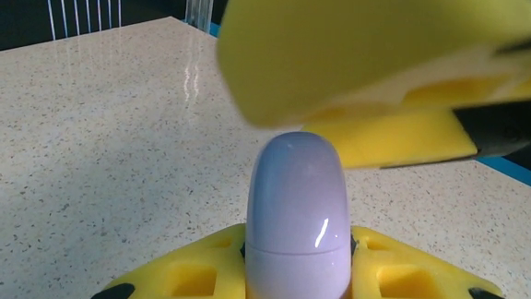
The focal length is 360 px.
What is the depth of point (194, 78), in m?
0.522
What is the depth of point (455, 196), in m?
0.432
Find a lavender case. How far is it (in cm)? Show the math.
Pixel: (297, 237)
Edge pixels: (247, 235), (350, 235)
Span in pixels = 350 - 247 = 103 px
Physical span ~ 1.9 cm
Depth = focal length * physical span / span in pixels = 360 * 1.9 / 103 = 6.6 cm
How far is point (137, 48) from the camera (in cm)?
55.6
